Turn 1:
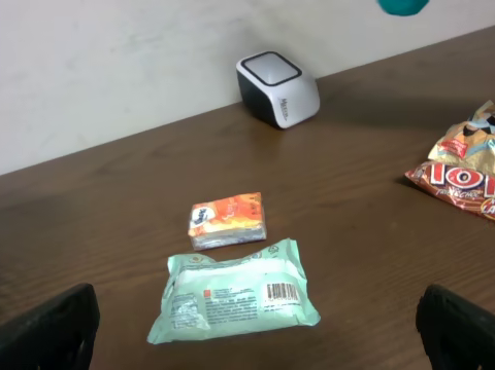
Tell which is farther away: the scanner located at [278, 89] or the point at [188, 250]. the scanner located at [278, 89]
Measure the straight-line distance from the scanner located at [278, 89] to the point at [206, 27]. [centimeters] 17.2 cm
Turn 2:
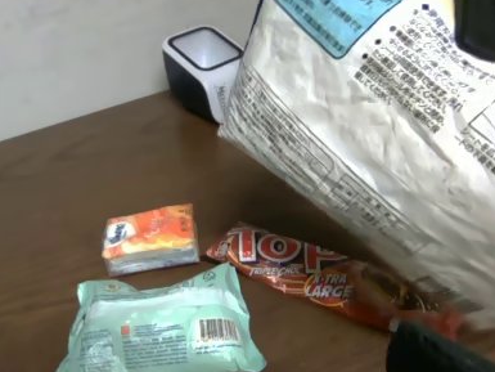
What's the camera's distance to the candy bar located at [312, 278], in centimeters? 30.2 cm
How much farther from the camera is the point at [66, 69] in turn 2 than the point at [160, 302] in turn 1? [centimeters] 24.3 cm
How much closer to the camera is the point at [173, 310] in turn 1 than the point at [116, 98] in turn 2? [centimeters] 33.0 cm
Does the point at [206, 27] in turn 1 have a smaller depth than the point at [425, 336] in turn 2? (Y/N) N
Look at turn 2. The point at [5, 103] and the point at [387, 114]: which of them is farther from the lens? the point at [5, 103]
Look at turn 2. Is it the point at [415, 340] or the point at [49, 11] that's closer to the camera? the point at [415, 340]
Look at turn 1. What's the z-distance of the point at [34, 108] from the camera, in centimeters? 52.2 cm
